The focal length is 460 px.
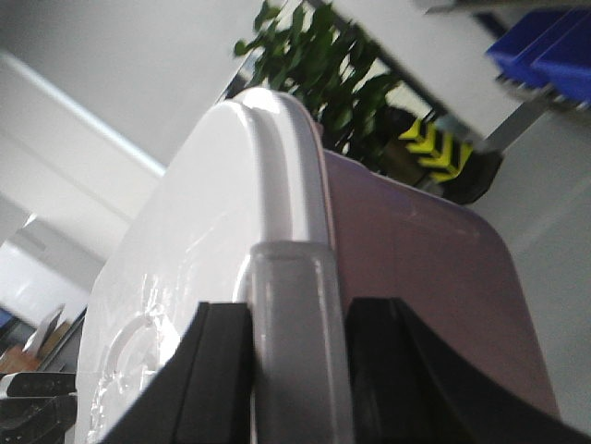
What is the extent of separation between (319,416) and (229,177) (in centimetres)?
9.7

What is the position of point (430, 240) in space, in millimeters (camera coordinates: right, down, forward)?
(52, 13, 174)

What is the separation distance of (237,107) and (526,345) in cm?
16.6

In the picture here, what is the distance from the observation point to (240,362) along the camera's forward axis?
88 mm

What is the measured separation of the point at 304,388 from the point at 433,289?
2.91 inches

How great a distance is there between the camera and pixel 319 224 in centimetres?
12.0

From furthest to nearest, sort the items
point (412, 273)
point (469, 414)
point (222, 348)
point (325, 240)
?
point (412, 273) > point (325, 240) > point (222, 348) > point (469, 414)

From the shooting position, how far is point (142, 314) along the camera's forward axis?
22.0 centimetres

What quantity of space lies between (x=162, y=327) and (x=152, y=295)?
27 millimetres

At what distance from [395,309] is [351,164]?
0.282 ft

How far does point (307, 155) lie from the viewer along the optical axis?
13.8 cm

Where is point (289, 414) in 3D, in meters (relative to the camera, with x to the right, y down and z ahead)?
(-0.001, 0.043, 0.094)

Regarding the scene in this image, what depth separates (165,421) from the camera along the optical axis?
72 mm

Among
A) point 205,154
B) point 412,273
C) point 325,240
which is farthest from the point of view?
point 205,154

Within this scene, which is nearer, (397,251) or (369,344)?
(369,344)

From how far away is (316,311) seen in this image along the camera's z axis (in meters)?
0.10

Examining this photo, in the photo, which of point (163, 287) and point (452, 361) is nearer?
point (452, 361)

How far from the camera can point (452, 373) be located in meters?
0.08

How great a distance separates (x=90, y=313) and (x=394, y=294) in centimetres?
25.0

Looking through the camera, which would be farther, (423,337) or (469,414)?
(423,337)

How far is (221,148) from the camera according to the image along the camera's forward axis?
0.19 metres

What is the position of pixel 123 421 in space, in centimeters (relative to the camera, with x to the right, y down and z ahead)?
(-2.7, 3.4, 7.3)

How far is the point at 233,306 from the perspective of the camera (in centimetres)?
10.3
